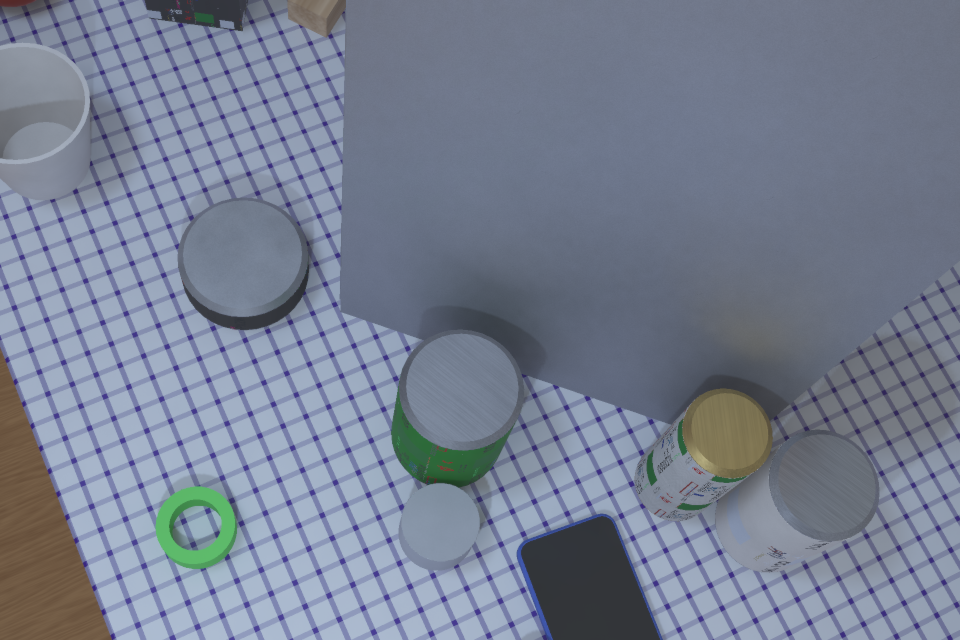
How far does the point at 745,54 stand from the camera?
1.598 feet

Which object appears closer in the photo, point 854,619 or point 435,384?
point 435,384

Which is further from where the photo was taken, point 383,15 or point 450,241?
point 450,241

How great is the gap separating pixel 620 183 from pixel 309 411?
0.334 m

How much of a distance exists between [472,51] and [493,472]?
38.1 centimetres

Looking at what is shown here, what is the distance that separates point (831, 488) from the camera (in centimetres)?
75.1

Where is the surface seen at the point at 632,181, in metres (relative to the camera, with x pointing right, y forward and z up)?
(0.070, 0.600, 0.064)

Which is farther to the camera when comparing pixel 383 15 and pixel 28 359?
pixel 28 359

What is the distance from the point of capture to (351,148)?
0.658 meters

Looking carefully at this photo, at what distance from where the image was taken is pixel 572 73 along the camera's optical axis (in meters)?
0.535

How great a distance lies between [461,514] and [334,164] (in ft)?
0.895

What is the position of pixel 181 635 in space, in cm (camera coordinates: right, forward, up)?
(-18.4, 80.2, -19.4)

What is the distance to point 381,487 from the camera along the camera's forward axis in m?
0.847

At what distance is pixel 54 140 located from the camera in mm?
901

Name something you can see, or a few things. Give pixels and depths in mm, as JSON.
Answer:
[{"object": "cup", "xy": [42, 121], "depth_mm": 904}]

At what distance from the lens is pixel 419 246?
0.743 meters

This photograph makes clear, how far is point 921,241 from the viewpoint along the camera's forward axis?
0.568 metres

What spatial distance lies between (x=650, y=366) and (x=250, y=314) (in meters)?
0.260
